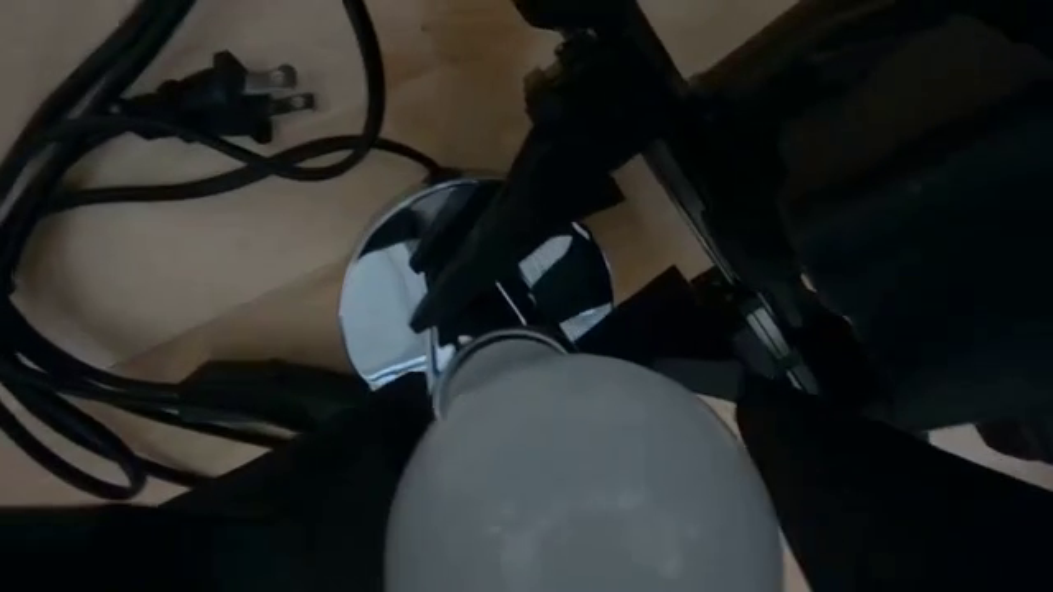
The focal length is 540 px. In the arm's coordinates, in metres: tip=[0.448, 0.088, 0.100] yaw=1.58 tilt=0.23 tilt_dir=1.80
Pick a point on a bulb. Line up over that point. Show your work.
Bulb: at (576, 479)
Spot straight below the gripper: (583, 390)
Gap right in the image ≈ -0.013 m
Gap up in the image ≈ 0.006 m, after correcting for the viewing angle (in raw pixels, the point is below the landing spot)
Image right, in the arm's axes = (cos(yaw), sin(yaw)) = (cos(1.58), sin(1.58)) = (-0.009, 1.000)
Image up, in the arm's axes = (-sin(yaw), cos(yaw)) = (-1.000, -0.009)
Move = gap right × image right + gap up × image up = -0.013 × (-0.009, 1.000) + 0.006 × (-1.000, -0.009) = (-0.006, -0.013) m
New position = tip + move = (0.448, 0.088) + (-0.006, -0.013) = (0.442, 0.075) m
Distance to move = √((-0.006)² + (-0.013)²) = 0.014 m
Lined up to begin with (within 0.02 m)? 0.014 < 0.02, so yes
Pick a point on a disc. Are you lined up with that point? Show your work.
Disc: at (397, 272)
Spot straight below the gripper: (583, 390)
Gap right in the image ≈ -0.038 m
Gap up in the image ≈ 0.003 m
Image right, in the arm's axes = (cos(yaw), sin(yaw)) = (cos(1.58), sin(1.58)) = (-0.009, 1.000)
Image up, in the arm's axes = (-sin(yaw), cos(yaw)) = (-1.000, -0.009)
Move = gap right × image right + gap up × image up = -0.038 × (-0.009, 1.000) + 0.003 × (-1.000, -0.009) = (-0.003, -0.038) m
New position = tip + move = (0.448, 0.088) + (-0.003, -0.038) = (0.445, 0.050) m
Distance to move = √((-0.003)² + (-0.038)²) = 0.038 m
Lined up (within 0.02 m)? 0.038 ≥ 0.02, so no
